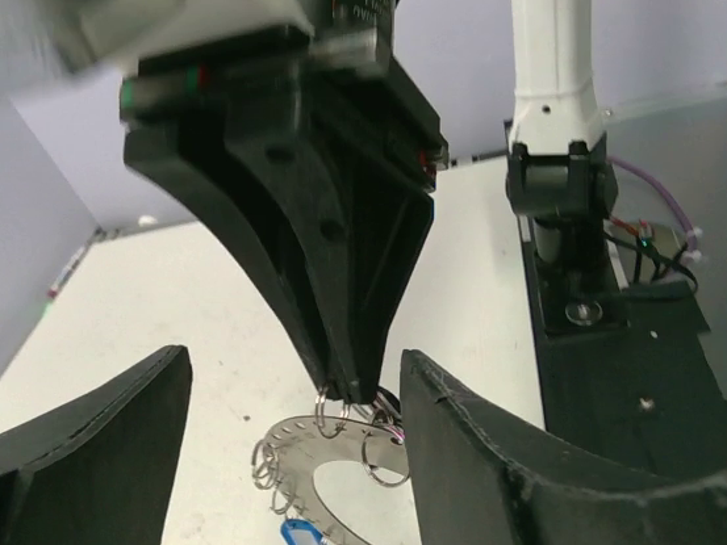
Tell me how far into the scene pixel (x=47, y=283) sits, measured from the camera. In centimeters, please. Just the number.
91.7
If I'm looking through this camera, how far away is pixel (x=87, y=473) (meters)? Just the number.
0.079
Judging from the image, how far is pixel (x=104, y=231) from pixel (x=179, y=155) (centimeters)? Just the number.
101.7
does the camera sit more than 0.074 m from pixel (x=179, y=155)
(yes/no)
Yes.
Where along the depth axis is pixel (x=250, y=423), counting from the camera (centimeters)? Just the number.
56.2
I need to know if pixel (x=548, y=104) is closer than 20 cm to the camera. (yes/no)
No.
